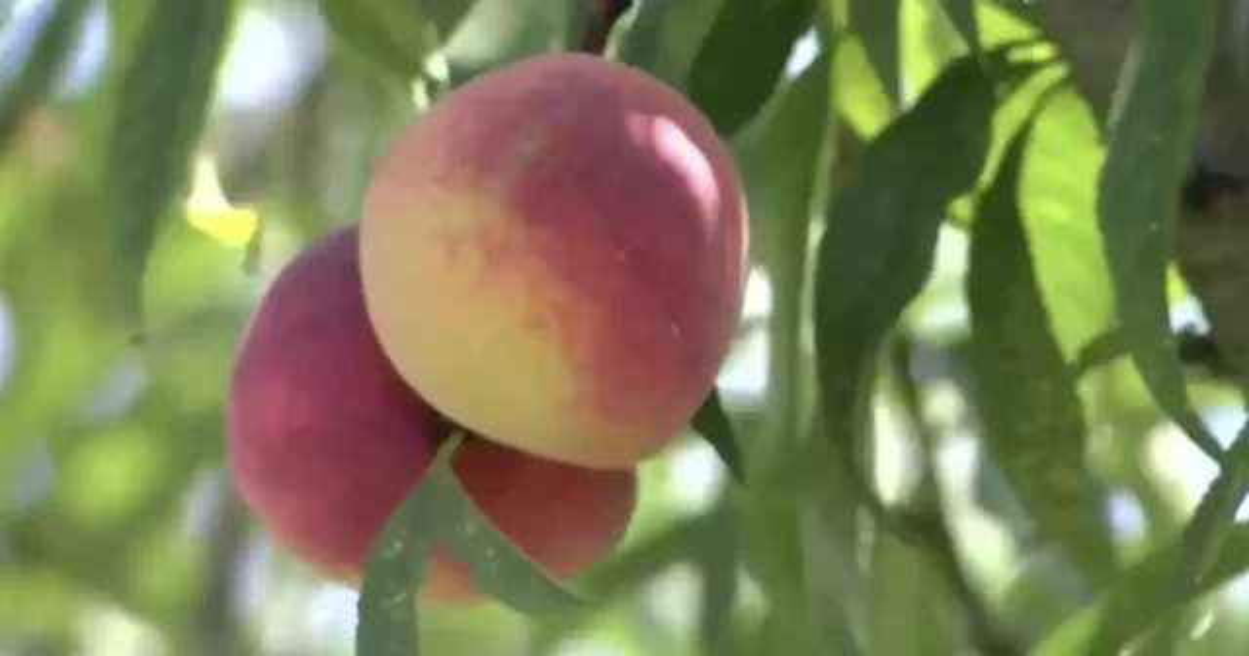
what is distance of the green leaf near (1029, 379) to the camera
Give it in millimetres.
600
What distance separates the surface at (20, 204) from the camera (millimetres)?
783
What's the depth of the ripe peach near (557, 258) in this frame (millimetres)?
460
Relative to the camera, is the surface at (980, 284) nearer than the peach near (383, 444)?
no
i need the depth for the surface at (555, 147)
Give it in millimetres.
463
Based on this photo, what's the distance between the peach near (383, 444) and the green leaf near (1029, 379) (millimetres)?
163
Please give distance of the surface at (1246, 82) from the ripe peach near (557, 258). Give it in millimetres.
172
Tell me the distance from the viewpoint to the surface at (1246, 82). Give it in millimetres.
563
